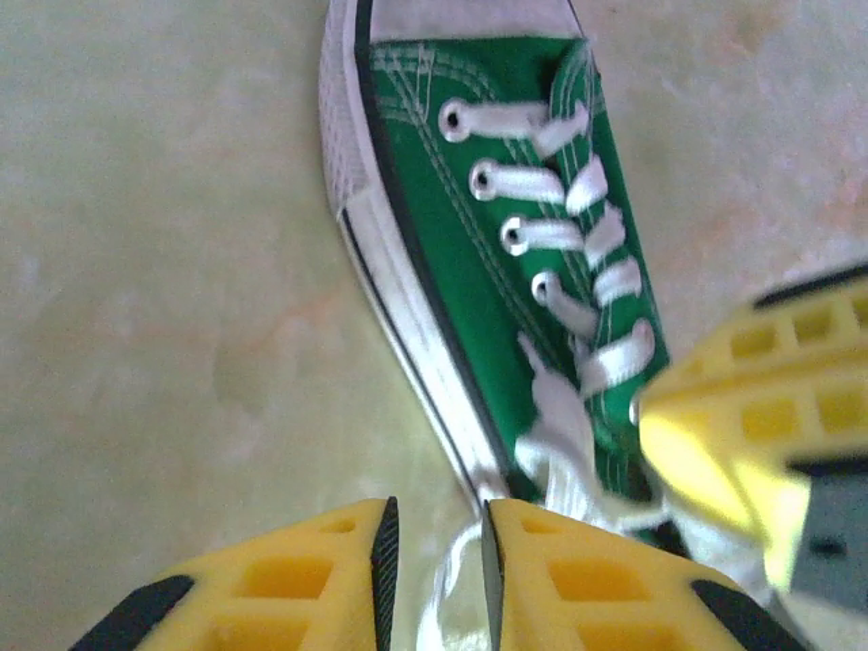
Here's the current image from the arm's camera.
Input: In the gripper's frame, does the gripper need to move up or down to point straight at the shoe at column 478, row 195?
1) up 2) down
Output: 1)
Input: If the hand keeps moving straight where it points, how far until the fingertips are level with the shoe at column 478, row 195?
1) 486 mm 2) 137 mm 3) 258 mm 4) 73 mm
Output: 4)
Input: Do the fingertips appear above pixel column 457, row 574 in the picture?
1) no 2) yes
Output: 2)
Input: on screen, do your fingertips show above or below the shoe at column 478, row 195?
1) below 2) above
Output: 1)
